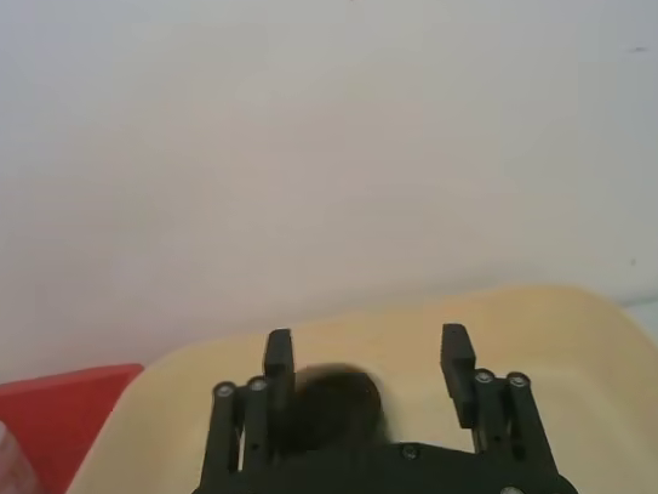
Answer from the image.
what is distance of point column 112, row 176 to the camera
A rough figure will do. Approx. 38cm
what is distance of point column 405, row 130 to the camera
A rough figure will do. Approx. 36cm
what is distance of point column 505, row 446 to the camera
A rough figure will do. Approx. 13cm
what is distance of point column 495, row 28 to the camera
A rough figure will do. Approx. 31cm
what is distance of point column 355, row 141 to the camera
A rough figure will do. Approx. 36cm
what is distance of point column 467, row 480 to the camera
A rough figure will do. Approx. 10cm
